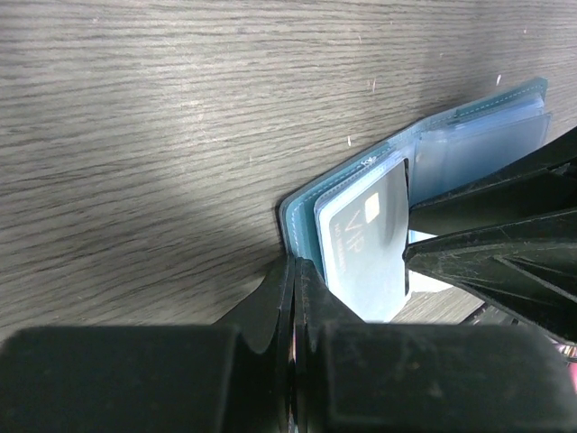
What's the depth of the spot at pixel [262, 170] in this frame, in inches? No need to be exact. 5 in
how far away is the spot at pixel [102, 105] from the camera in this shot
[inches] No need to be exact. 4 in
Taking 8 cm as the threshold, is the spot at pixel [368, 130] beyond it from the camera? yes
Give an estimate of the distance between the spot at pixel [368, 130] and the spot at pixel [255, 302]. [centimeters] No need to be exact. 9 cm
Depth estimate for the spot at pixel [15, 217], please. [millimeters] 90 mm
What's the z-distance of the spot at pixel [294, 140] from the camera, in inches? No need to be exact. 5 in
